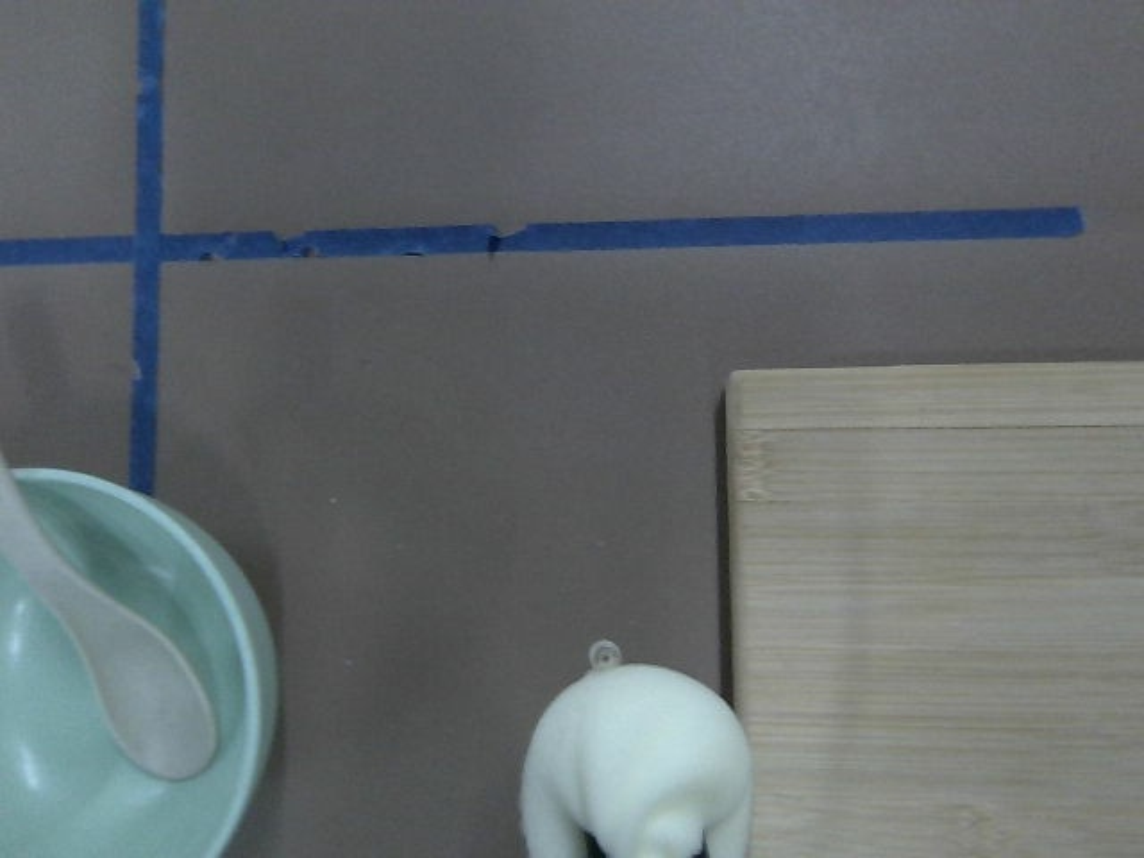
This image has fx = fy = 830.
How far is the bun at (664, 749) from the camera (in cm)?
16.9
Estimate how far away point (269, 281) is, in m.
0.303
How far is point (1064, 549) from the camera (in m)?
0.258
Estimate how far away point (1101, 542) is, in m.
0.257
